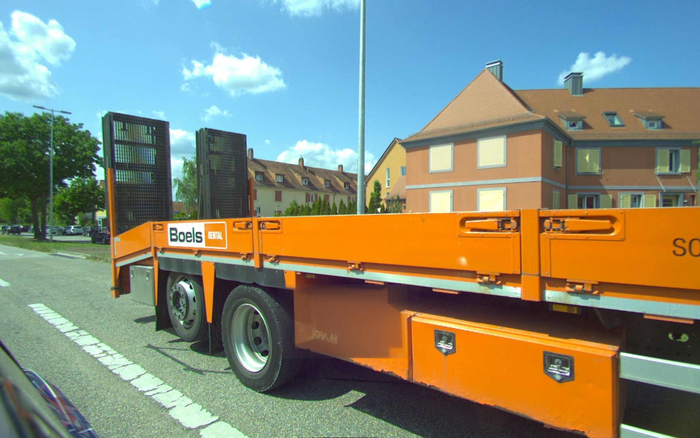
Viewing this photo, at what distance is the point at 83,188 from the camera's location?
6016 cm

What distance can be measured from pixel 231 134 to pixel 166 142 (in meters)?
1.29

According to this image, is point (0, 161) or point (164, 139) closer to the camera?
point (164, 139)

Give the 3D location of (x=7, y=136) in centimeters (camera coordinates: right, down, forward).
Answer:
(-2597, -608, 2799)

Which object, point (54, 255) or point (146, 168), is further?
point (54, 255)

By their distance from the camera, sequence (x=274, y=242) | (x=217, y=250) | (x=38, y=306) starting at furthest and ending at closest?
(x=38, y=306)
(x=217, y=250)
(x=274, y=242)

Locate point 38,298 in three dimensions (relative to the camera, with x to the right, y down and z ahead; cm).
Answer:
(-636, 162, 756)

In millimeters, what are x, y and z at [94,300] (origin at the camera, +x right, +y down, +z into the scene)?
(-4942, 1590, 7191)

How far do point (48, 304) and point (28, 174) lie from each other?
2950 centimetres

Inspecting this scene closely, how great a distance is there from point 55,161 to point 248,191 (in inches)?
1184

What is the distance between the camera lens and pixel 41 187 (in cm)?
3028

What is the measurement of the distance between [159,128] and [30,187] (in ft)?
106

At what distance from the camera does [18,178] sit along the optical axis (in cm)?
3145

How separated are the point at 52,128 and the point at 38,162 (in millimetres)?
3370

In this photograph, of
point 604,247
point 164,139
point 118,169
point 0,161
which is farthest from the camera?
point 0,161

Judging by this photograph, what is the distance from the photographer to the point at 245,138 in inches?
281

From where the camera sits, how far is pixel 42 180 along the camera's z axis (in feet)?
96.7

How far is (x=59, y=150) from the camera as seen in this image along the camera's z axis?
3191cm

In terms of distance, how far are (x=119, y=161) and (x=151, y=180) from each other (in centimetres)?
52

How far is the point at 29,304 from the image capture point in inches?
274

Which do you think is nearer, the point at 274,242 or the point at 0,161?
the point at 274,242

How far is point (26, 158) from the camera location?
1116 inches

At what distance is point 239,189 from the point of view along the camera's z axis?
7196mm
